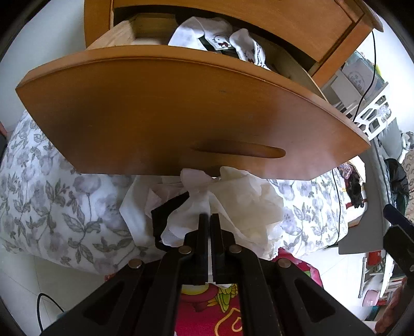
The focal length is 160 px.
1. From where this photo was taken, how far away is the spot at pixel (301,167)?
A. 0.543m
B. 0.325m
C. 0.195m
C
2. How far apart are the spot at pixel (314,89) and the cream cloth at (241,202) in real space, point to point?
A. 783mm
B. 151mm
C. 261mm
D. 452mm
C
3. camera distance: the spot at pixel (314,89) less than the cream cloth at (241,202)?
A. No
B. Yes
A
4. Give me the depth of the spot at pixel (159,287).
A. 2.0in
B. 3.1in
A
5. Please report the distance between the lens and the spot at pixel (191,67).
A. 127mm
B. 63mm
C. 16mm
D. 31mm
B
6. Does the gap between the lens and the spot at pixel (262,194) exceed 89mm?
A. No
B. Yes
B
